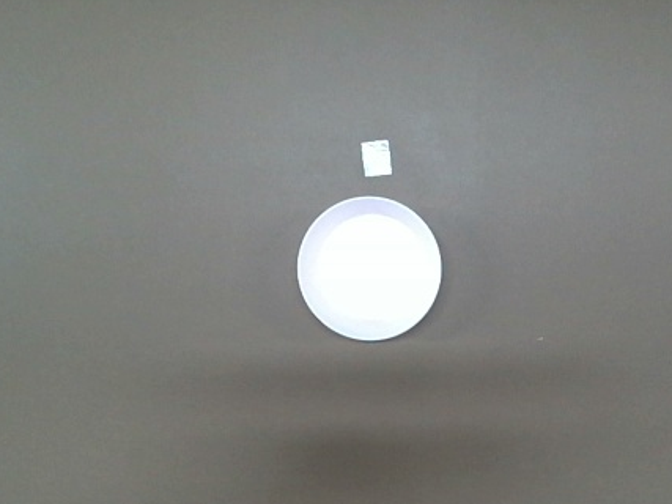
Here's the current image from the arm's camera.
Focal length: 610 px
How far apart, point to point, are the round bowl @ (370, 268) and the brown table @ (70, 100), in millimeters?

303 mm

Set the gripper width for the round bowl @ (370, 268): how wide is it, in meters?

0.13 m

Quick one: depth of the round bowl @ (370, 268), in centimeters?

54 cm

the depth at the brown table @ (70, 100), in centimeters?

53 cm

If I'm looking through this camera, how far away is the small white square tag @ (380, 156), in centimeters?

53 cm

